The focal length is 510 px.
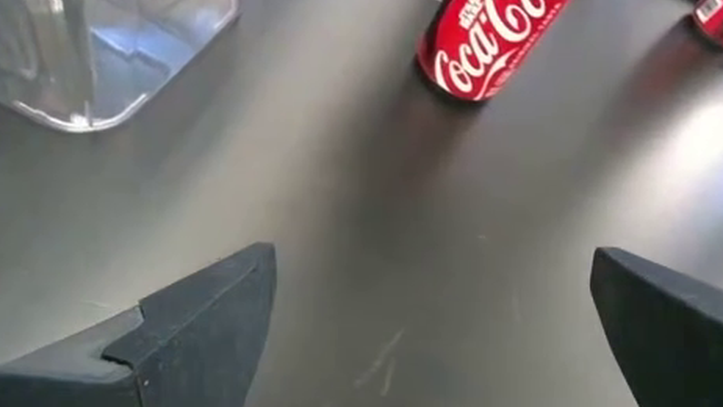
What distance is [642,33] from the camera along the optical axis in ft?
1.60

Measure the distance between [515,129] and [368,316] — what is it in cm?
18.6

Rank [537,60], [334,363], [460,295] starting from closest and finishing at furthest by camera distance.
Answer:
[334,363]
[460,295]
[537,60]

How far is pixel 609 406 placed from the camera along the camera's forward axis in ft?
0.89

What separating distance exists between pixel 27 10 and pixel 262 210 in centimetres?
13.0

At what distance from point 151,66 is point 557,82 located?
11.95 inches

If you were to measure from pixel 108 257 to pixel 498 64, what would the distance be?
24.0 cm

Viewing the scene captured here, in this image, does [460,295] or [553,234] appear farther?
[553,234]

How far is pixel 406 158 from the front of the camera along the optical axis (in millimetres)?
314

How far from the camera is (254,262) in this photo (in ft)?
0.31

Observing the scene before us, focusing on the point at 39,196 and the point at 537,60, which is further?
the point at 537,60

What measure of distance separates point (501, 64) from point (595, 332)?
0.559 ft

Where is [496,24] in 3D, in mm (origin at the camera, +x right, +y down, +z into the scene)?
(78, -103, 285)

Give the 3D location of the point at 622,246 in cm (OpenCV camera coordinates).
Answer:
(17.6, 2.9, 33.4)

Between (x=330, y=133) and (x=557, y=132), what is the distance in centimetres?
17.9

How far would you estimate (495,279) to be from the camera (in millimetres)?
290

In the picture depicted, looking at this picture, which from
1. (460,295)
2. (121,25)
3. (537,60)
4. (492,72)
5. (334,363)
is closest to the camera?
(121,25)

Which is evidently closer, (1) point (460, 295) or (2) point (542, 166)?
(1) point (460, 295)

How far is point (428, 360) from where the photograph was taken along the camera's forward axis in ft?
0.83

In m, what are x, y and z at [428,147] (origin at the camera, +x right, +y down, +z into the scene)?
(0.043, -0.036, 0.324)

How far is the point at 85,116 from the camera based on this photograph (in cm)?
25.2

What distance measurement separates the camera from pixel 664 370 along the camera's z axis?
81 mm

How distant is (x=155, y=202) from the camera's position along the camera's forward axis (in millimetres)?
252
